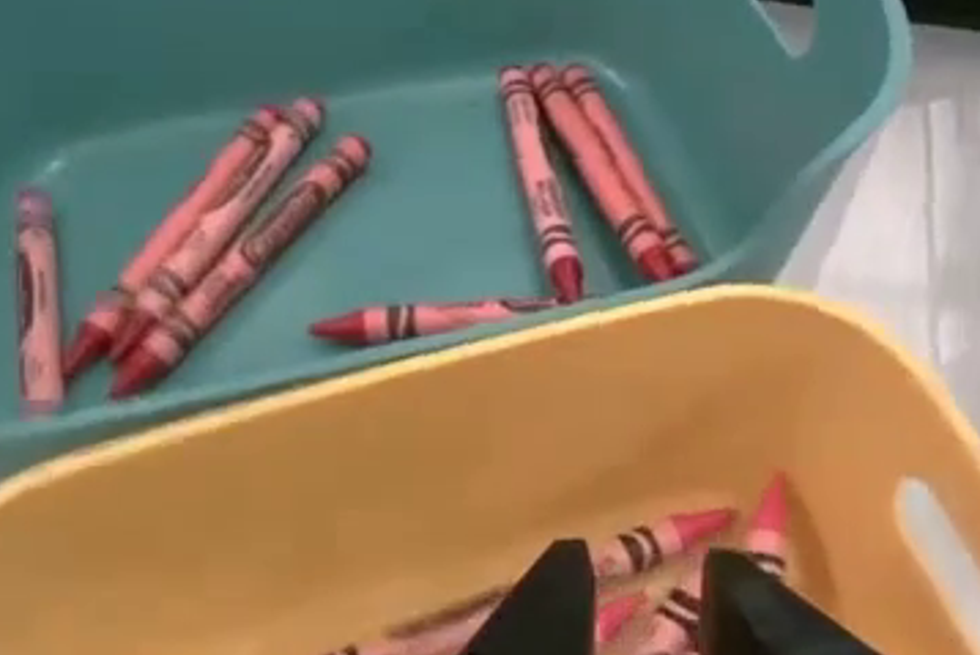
Query: Sweeping your eyes left to right across the picture, which one do you see second, the red crayon located at (x=630, y=226) or the pink wax crayon located at (x=231, y=163)?
A) the pink wax crayon
B) the red crayon
Result: B
Query: Should I advise someone starting from the pink wax crayon located at (x=231, y=163) to search to the left in the image for the red crayon located at (x=630, y=226)?
A) yes
B) no
Result: B
